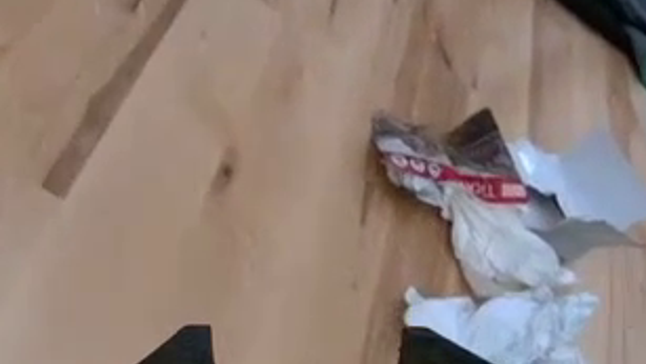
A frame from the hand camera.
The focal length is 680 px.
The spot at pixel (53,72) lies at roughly 25.4cm from the camera.
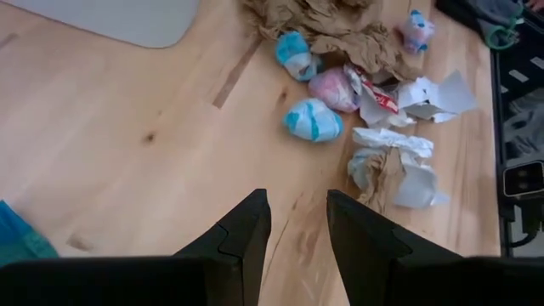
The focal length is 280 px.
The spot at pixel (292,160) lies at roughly 27.3cm from the camera.
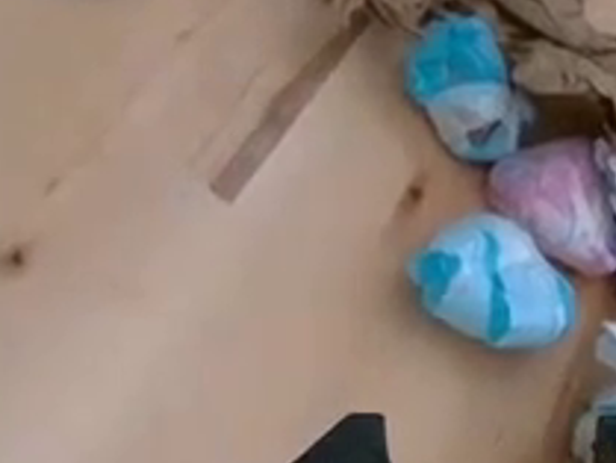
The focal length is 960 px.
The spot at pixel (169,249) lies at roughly 29.5cm from the camera.
